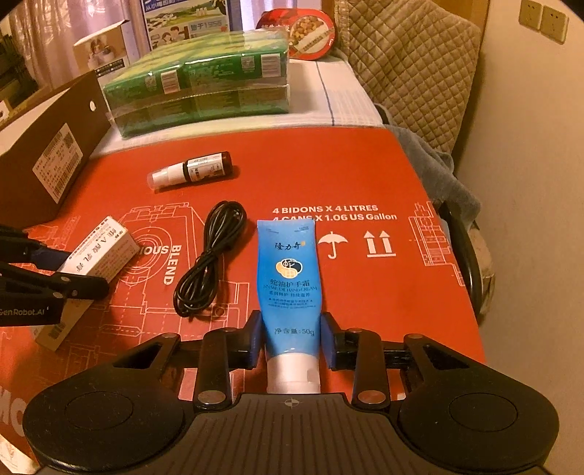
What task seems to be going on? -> Picking up a blue bottle
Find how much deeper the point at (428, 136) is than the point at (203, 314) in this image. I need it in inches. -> 20.3
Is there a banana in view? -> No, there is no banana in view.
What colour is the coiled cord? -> Black
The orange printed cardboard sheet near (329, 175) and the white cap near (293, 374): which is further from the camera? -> orange printed cardboard sheet
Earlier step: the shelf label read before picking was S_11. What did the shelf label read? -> S_11
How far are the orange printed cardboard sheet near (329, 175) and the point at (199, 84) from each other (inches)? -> 8.3
